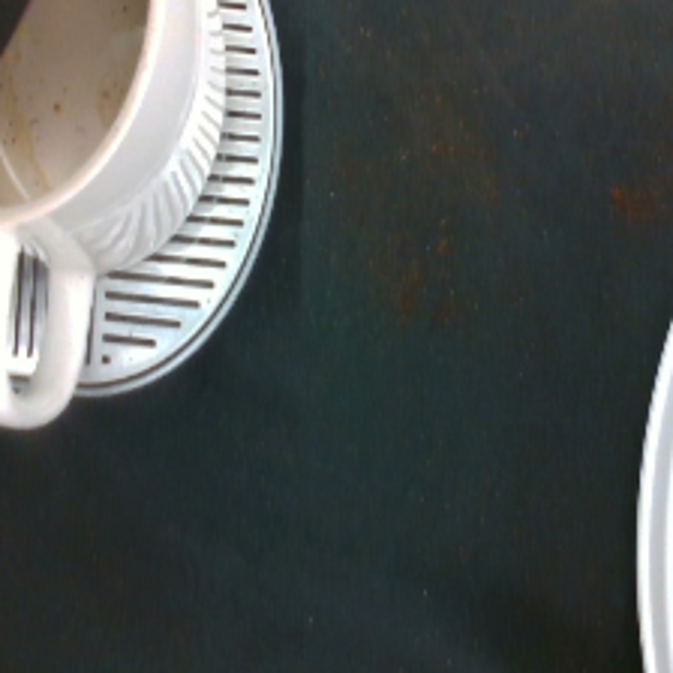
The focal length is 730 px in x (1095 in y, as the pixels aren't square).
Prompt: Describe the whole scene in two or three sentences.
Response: A white mug with a ridged outside sits on a pale, slotted round grille at the upper left, and brown stains mark the inside of the mug. The surface around it is dark, with small specks and some reddish-brown patches toward the upper right. The curved edge of another white object shows at the right side.

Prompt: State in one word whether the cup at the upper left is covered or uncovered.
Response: Uncovered

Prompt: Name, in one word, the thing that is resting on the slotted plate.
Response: Mug

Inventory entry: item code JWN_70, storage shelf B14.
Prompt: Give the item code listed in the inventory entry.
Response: The item code listed is JWN_70.

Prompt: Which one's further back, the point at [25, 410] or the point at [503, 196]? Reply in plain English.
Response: Farther: the point at [503, 196]

